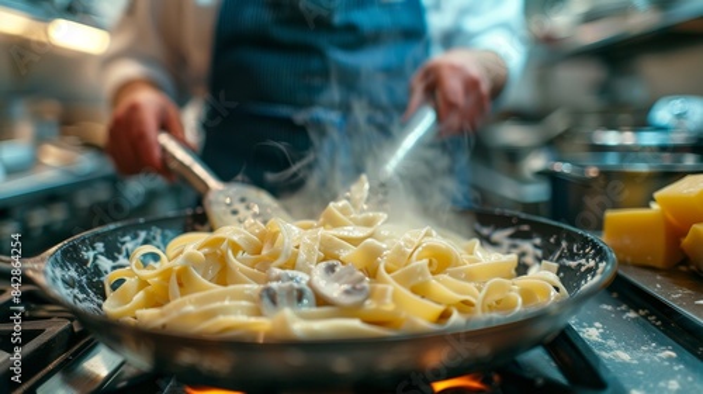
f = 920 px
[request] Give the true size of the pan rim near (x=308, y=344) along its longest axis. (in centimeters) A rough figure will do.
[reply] Somewhere around 26 centimeters.
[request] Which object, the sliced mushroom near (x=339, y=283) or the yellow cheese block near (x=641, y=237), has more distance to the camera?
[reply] My answer is the yellow cheese block.
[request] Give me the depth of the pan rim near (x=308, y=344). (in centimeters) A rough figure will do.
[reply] 39 centimeters.
